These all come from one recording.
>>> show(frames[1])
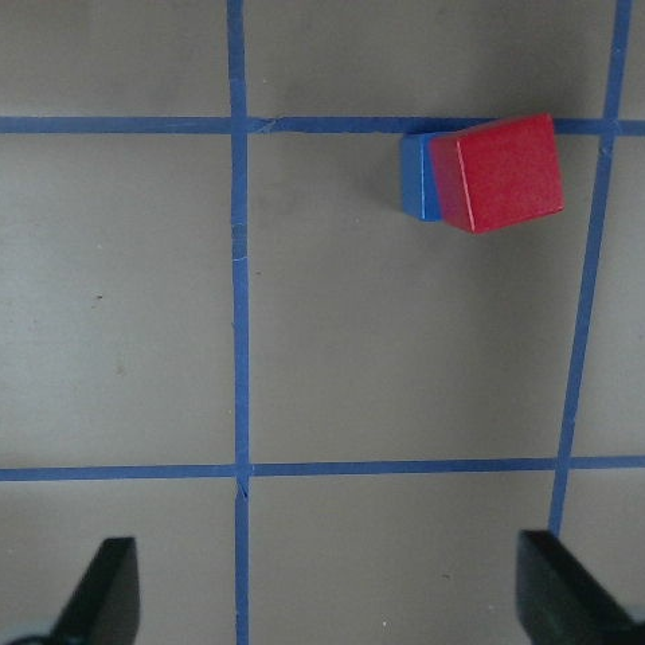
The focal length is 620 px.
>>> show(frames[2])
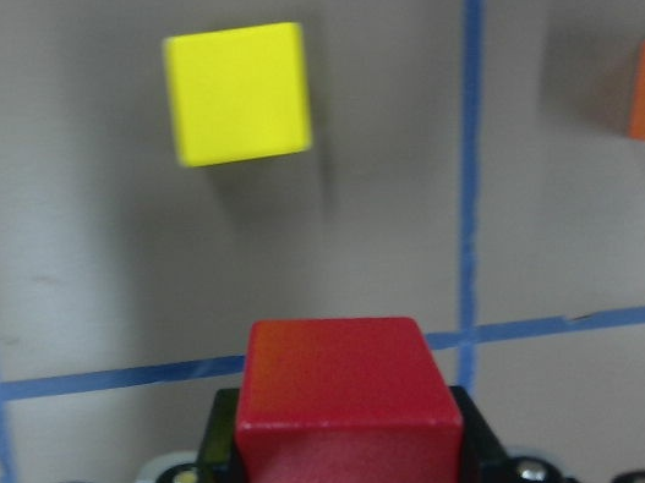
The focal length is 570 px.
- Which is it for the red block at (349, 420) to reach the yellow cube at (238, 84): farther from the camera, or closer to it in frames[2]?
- Farther.
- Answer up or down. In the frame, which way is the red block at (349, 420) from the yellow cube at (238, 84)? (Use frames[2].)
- Down.
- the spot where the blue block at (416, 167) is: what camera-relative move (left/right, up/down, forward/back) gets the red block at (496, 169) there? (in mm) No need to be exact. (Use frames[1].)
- 27 mm left, 15 mm up, 57 mm forward.
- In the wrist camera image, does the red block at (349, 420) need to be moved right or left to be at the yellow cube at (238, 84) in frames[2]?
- Left.
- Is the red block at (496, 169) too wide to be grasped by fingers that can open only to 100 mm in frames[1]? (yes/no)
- No.
